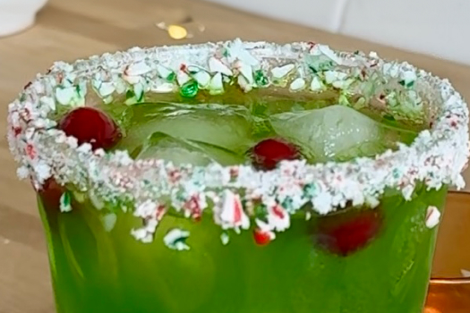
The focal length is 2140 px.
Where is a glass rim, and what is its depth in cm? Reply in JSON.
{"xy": [241, 181], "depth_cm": 39.2}
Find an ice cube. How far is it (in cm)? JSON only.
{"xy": [189, 125], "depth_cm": 43.6}
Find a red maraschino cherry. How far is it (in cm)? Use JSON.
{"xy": [348, 231], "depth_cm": 41.1}
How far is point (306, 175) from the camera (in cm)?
39.4
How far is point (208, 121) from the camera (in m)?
0.439
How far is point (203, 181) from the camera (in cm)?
39.2
